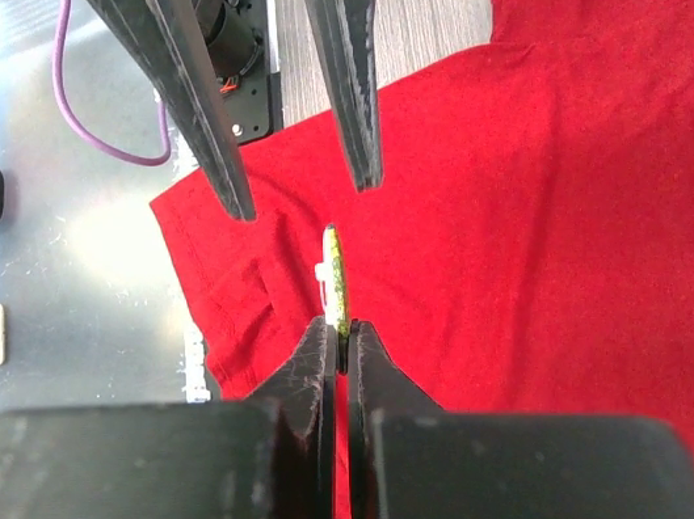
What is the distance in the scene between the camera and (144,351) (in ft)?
1.758

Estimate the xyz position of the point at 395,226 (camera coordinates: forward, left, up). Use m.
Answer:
(0.444, -0.042, 0.029)

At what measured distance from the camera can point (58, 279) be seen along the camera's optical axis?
605mm

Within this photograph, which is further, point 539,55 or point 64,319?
point 64,319

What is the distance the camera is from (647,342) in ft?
1.159

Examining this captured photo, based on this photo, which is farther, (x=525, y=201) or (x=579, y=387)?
(x=525, y=201)

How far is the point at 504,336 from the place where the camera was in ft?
1.283

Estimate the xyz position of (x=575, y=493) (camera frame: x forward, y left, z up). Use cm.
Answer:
(3.1, -1.4, -1.5)

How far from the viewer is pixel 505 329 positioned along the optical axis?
0.392 metres

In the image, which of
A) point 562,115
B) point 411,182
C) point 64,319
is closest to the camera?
point 562,115

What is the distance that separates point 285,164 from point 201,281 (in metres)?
0.142

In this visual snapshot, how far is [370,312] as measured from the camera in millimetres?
437

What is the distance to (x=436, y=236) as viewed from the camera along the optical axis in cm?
42.7

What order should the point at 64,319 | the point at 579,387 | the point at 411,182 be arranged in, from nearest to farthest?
the point at 579,387, the point at 411,182, the point at 64,319

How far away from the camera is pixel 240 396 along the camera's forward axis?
0.469 m

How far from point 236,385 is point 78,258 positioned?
0.270 metres

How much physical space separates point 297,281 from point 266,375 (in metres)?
0.092

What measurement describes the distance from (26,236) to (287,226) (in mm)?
376

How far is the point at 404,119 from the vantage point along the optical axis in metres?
0.457

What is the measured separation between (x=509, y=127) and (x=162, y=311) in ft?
1.250

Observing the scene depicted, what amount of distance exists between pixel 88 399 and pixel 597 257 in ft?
1.717

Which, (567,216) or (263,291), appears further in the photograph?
(263,291)

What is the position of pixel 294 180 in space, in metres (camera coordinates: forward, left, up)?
(0.490, 0.050, 0.075)
